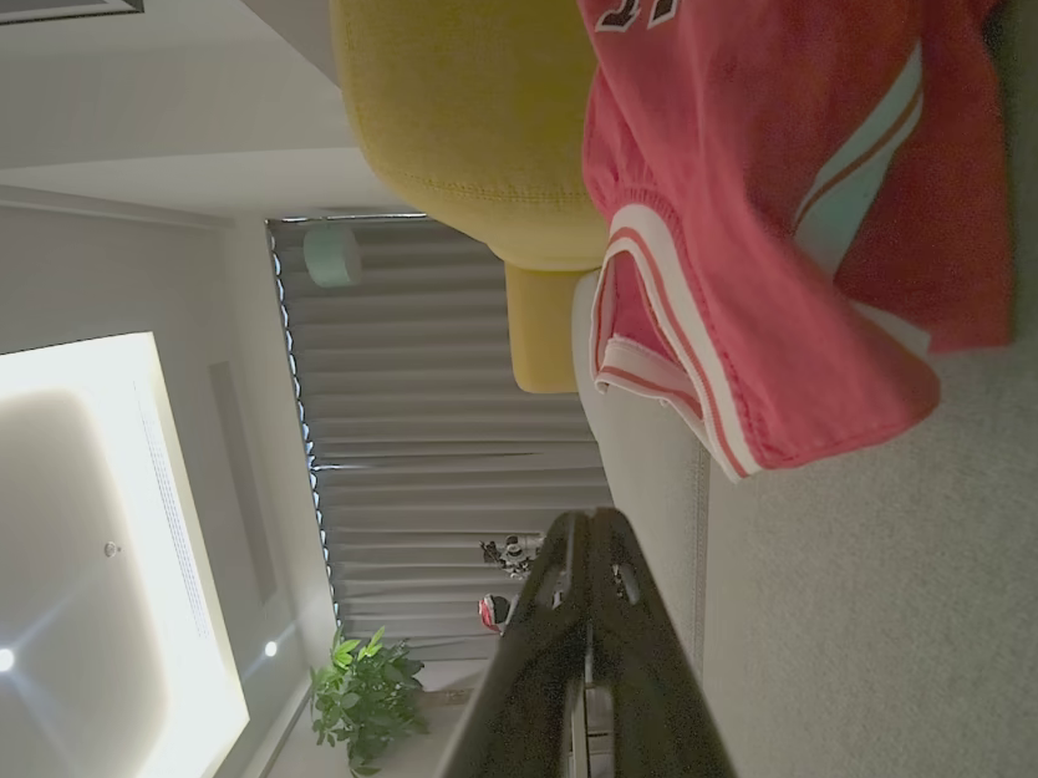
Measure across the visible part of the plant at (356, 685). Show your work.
Physical size ≈ 64.0 cm
Opposite edges: (331, 654), (399, 737)
Apparent size = √((399 − 331)² + (737 − 654)²) = 107 px
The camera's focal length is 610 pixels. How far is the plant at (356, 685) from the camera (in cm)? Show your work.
Distance = focal length × physical size ÷ apparent size = 610 × 64.0 ÷ 107 = 364.9 cm
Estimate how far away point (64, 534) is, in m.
2.273
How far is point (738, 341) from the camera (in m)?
0.152
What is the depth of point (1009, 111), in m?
0.145
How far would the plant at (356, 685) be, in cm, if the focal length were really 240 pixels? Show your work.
Distance = focal length × physical size ÷ apparent size = 240 × 64.0 ÷ 107 = 143.6 cm
